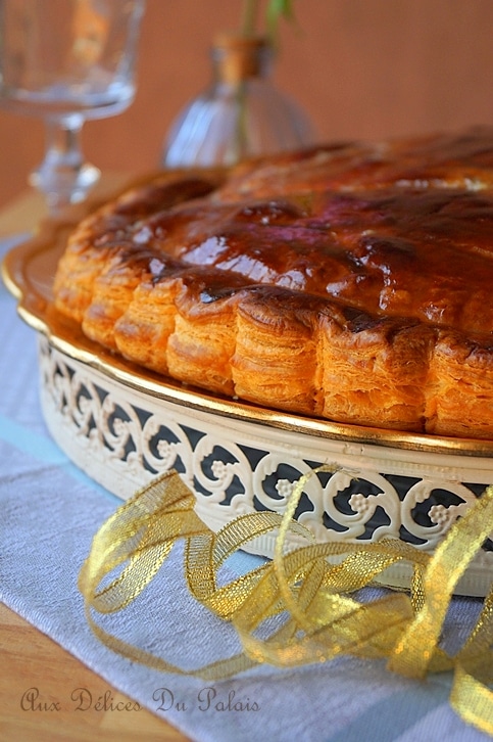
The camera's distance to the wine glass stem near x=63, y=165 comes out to 100cm.
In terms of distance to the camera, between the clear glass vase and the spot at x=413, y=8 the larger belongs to the spot at x=413, y=8.
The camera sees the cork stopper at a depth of 106cm.
